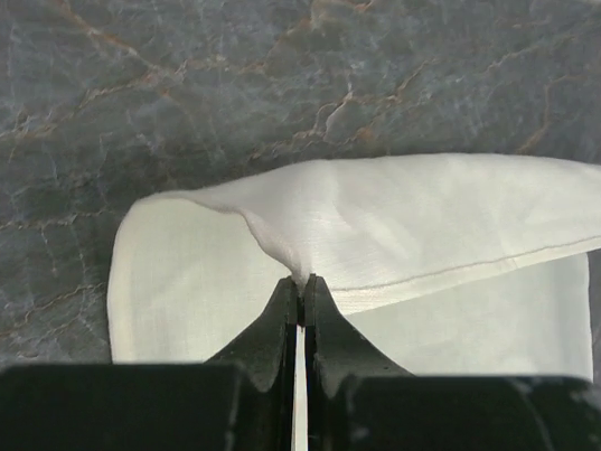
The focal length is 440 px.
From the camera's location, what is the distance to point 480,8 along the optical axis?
382 millimetres

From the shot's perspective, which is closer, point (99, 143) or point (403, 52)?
point (99, 143)

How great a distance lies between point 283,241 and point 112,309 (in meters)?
0.087

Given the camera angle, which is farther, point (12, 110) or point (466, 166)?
point (466, 166)

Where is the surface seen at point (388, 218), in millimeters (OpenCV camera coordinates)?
(52, -4, 256)

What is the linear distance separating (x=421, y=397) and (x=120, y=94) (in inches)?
8.32

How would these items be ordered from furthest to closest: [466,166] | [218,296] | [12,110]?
[466,166] → [218,296] → [12,110]

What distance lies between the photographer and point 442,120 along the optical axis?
1.130ft

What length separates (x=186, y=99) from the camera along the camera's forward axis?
22.5 centimetres

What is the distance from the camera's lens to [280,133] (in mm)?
257

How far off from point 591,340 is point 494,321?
198 mm

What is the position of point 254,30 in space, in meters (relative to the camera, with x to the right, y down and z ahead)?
(-0.026, -0.110, 0.250)

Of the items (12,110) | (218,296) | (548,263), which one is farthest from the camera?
(548,263)

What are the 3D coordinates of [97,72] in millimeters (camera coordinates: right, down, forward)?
(-93, -70, 202)

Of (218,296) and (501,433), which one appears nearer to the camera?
(501,433)

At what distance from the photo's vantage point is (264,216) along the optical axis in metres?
0.199

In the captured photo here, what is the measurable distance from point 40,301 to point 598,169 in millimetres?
422

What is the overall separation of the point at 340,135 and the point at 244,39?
8.2cm

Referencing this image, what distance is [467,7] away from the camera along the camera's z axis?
370mm

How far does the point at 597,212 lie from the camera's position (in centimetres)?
34.8

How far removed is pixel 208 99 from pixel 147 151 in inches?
1.75

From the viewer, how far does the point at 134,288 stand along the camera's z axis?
0.678ft

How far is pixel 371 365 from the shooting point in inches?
3.09
